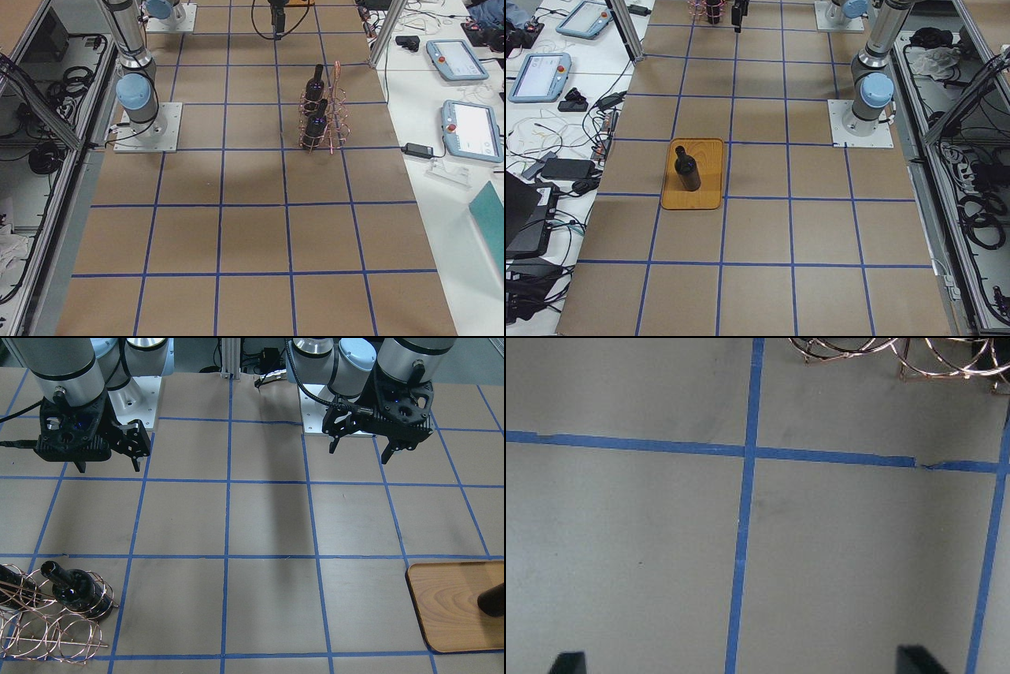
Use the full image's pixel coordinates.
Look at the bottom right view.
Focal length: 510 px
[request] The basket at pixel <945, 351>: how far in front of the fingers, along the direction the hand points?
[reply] approx. 12.0 inches
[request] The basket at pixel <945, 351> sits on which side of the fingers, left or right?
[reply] right
